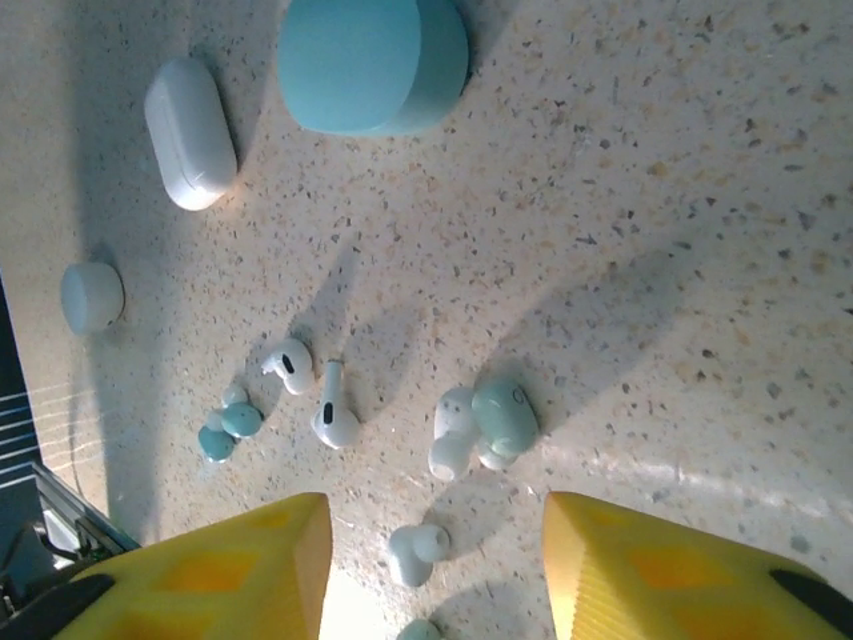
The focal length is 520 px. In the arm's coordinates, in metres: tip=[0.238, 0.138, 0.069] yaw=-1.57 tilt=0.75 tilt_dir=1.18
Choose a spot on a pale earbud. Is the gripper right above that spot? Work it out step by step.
Pale earbud: at (457, 432)
Going straight down, the gripper lands at: (586, 420)
Offset right in the picture ≈ -0.033 m
Offset up in the picture ≈ -0.007 m
Picture right, in the arm's axes = (cos(yaw), sin(yaw)) = (cos(-1.57), sin(-1.57)) = (0.001, -1.000)
Picture up, in the arm's axes = (-sin(yaw), cos(yaw)) = (1.000, 0.001)
Move = offset right × picture right + offset up × picture up = -0.033 × (0.001, -1.000) + (-0.007) × (1.000, 0.001) = (-0.007, 0.033) m
Goal = tip + move = (0.238, 0.138) + (-0.007, 0.033) = (0.231, 0.171) m
Distance to move = √((-0.007)² + 0.033²) = 0.034 m
Lined up (within 0.02 m)? 0.034 ≥ 0.02, so no
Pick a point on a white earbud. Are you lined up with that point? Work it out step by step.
White earbud: at (288, 360)
Going straight down, the gripper lands at: (586, 420)
Offset right in the picture ≈ -0.117 m
Offset up in the picture ≈ 0.000 m
Picture right, in the arm's axes = (cos(yaw), sin(yaw)) = (cos(-1.57), sin(-1.57)) = (0.001, -1.000)
Picture up, in the arm's axes = (-sin(yaw), cos(yaw)) = (1.000, 0.001)
Move = offset right × picture right + offset up × picture up = -0.117 × (0.001, -1.000) + 0.000 × (1.000, 0.001) = (0.000, 0.117) m
Goal = tip + move = (0.238, 0.138) + (0.000, 0.117) = (0.238, 0.255) m
Distance to move = √(0.000² + 0.117²) = 0.117 m
Lined up (within 0.02 m)? 0.117 ≥ 0.02, so no
